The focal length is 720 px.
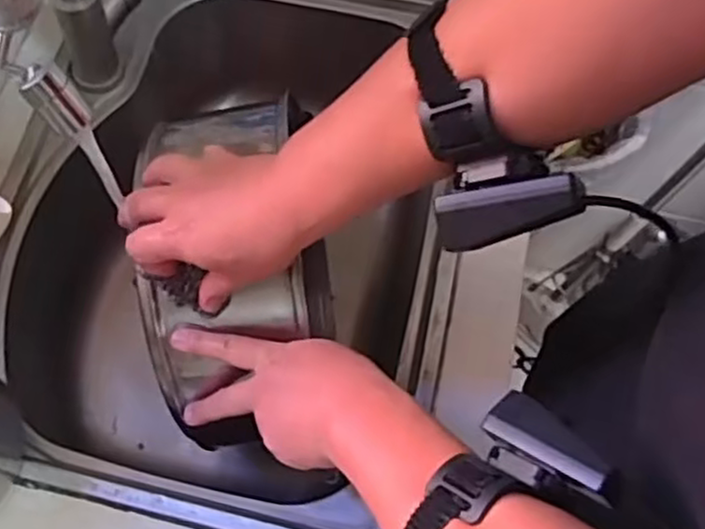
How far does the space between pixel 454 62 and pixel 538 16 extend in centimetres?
4.2

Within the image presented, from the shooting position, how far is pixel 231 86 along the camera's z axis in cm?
88.6

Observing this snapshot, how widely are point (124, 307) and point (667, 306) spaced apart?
57.4 centimetres

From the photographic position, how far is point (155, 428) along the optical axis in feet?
2.49

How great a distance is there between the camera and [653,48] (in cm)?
32.5

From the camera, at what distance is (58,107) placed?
41.0 centimetres

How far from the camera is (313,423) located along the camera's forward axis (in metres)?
0.46

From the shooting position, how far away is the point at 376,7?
799 mm

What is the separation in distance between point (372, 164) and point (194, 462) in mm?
474

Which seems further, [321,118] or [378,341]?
[378,341]

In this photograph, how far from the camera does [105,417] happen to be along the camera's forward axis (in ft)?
2.49

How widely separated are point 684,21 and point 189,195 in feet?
0.94

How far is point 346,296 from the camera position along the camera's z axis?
99.6 centimetres

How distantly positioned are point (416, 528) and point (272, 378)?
0.17 metres

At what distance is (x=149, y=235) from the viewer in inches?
18.73

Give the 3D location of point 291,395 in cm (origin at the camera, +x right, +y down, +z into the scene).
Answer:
(-4.2, 8.9, 48.0)

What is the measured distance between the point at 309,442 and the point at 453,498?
0.456ft

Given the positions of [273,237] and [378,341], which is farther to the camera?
[378,341]

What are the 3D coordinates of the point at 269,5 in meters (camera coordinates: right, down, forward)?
(-0.093, -0.282, 0.809)

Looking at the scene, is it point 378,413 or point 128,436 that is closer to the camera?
point 378,413

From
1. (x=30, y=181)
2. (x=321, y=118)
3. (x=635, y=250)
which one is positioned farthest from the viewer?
(x=635, y=250)

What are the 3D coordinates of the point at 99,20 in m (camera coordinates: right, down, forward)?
(-0.243, -0.233, 0.687)

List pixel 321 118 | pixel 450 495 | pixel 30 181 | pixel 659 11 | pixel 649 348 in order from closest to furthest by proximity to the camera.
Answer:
pixel 659 11
pixel 450 495
pixel 321 118
pixel 649 348
pixel 30 181
